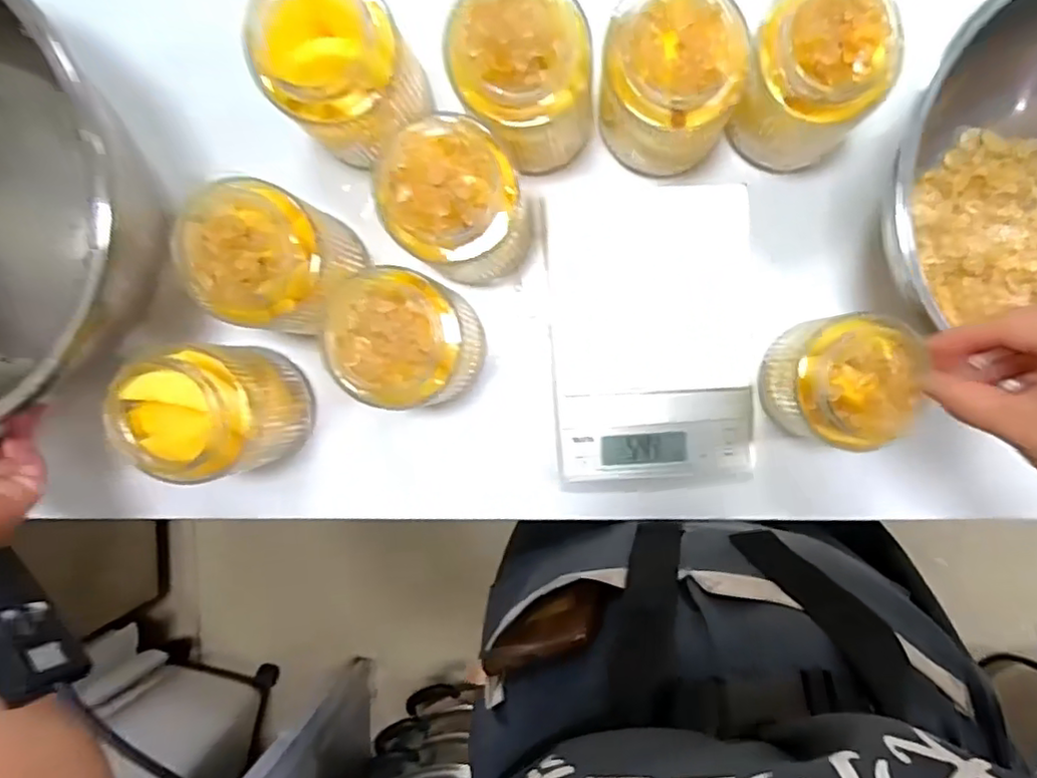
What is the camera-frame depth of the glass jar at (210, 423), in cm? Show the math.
Edges: (107, 431), (312, 389)
Real size across the view ≈ 13.8 cm
Size in pixels = √((312 − 107)² + (431 − 389)²) = 209 px
Focal length ≈ 630 px
Distance from the camera = focal length × real size / size in pixels = 630 × 13.8 / 209 = 41.6 cm
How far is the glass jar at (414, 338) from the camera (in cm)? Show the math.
Edges: (321, 338), (485, 338)
Real size across the view ≈ 10.8 cm
Size in pixels = 485 − 321 = 164 px
Distance from the camera = focal length × real size / size in pixels = 630 × 10.8 / 164 = 41.5 cm
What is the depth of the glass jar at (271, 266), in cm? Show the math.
Edges: (179, 215), (329, 297)
Real size across the view ≈ 10.9 cm
Size in pixels = √((329 − 179)² + (297 − 215)²) = 171 px
Distance from the camera = focal length × real size / size in pixels = 630 × 10.9 / 171 = 40.2 cm
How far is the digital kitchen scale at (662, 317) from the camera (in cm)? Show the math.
Edges: (649, 185), (649, 483)
Real size across the view ≈ 21.8 cm
Size in pixels = 483 − 185 = 298 px
Distance from the camera = focal length × real size / size in pixels = 630 × 21.8 / 298 = 46.1 cm
